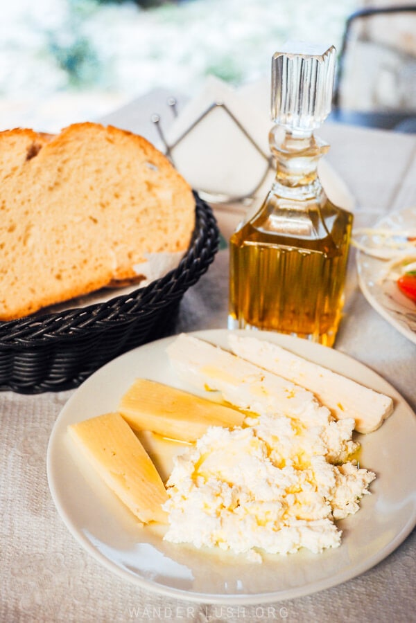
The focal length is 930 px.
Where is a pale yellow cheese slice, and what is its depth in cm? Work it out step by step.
Location: (174, 412)
Endpoints: (120, 402), (242, 423)
Size in pixels = sqrt((242 - 120)^2 + (423 - 402)^2) = 124 px
Actual size: about 6.6 cm
Distance = focal length * actual size / size in pixels = 930 * 6.6 / 124 = 49.5 cm
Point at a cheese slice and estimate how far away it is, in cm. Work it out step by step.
Location: (318, 383)
Endpoints: (229, 336), (386, 417)
Size in pixels = sqrt((386 - 229)^2 + (417 - 336)^2) = 177 px
Actual size: about 9.6 cm
Distance = focal length * actual size / size in pixels = 930 * 9.6 / 177 = 50.4 cm
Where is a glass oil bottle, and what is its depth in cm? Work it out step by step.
Location: (292, 214)
Endpoints: (286, 332), (305, 46)
Size in pixels = sqrt((305 - 286)^2 + (332 - 46)^2) = 287 px
Actual size: about 16.6 cm
Distance = focal length * actual size / size in pixels = 930 * 16.6 / 287 = 53.8 cm
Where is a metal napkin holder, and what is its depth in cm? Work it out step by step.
Location: (189, 130)
Endpoints: (167, 105), (256, 191)
Size in pixels = sqrt((256 - 167)^2 + (191 - 105)^2) = 124 px
Actual size: about 9.5 cm
Distance = focal length * actual size / size in pixels = 930 * 9.5 / 124 = 71.2 cm
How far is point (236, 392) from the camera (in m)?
0.509
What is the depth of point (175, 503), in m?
0.443
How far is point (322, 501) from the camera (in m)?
0.440
